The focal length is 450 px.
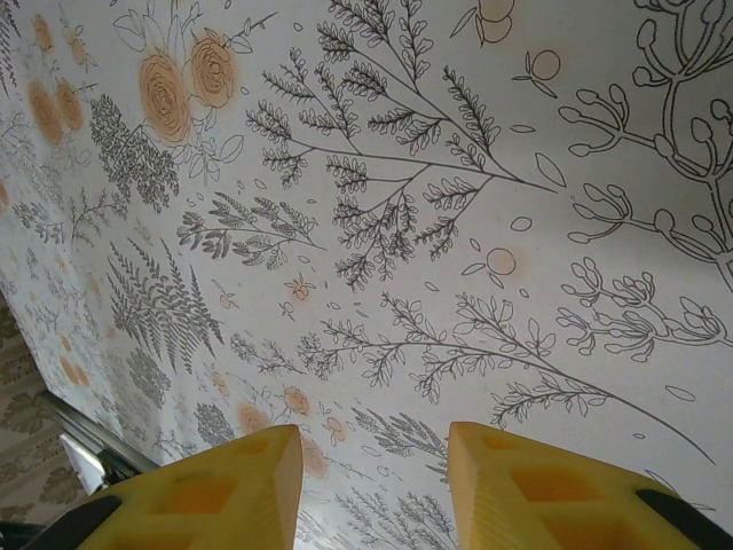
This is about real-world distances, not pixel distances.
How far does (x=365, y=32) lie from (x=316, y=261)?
3.43 inches

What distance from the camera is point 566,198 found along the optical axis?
0.118 metres

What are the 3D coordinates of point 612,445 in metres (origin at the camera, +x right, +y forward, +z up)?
(0.074, 0.136, -0.052)

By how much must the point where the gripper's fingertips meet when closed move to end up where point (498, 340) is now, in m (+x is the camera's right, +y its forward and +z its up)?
(0.041, 0.053, 0.014)

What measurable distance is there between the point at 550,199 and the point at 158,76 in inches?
7.19

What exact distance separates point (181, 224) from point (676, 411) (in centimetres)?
22.8

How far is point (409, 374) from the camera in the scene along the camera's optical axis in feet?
0.578

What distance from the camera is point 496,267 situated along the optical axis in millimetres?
138

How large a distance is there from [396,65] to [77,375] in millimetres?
521

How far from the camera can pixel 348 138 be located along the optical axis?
153mm

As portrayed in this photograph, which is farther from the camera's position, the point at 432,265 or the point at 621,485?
the point at 432,265

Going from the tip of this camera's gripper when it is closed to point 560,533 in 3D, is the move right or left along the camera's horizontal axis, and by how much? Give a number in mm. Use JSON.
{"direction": "right", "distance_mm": 24}

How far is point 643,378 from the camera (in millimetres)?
123

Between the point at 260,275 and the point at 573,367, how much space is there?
0.140 metres

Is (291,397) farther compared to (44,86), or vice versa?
(44,86)

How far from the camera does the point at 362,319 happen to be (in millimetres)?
181

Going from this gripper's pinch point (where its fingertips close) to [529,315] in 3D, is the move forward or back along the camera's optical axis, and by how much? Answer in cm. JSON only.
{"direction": "forward", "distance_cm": 4.4}

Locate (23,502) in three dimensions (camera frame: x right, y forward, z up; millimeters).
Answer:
(-526, 672, -346)

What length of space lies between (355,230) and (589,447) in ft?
0.349

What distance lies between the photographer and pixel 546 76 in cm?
11.0

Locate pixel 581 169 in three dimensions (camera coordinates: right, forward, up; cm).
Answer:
(5.4, 11.3, 2.7)

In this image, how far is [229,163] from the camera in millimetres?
196

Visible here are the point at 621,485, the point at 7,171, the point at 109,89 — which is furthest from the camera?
the point at 7,171

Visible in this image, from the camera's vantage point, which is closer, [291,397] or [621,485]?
[621,485]

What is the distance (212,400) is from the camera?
0.980ft

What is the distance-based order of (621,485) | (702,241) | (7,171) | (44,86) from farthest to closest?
(7,171) → (44,86) → (702,241) → (621,485)

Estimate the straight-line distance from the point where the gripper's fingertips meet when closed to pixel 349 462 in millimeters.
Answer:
145
